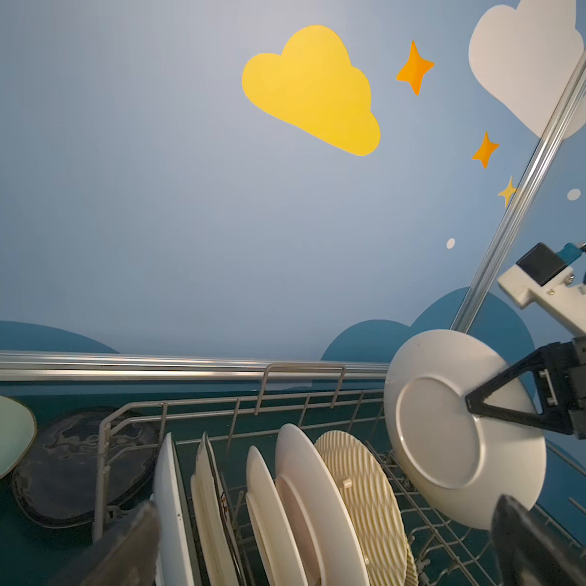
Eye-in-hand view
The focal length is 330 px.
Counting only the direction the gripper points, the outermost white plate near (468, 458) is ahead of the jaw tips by 16 cm.
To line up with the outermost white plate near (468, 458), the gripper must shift right.
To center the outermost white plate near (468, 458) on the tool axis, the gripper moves 14 cm right and 16 cm down.
